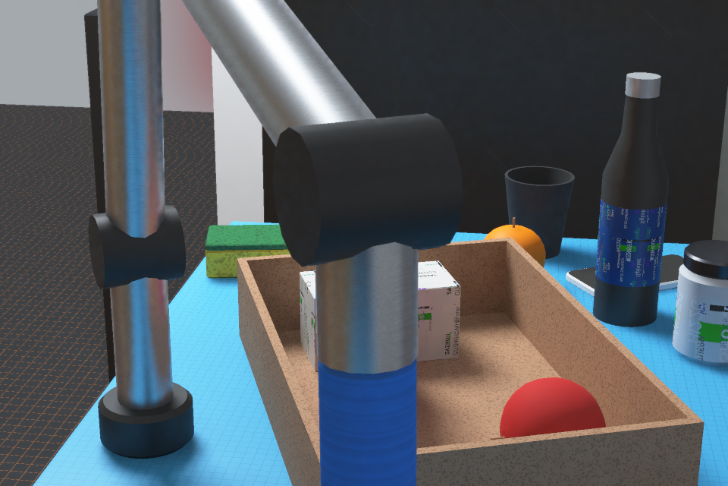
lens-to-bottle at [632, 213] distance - 1141 millimetres
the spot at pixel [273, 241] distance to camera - 1290 millimetres
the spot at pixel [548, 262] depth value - 1340 millimetres
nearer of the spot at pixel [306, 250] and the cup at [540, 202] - the spot at pixel [306, 250]
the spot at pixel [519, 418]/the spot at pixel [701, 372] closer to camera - the spot at pixel [519, 418]
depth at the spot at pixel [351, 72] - 1612 millimetres
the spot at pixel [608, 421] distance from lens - 976 millimetres
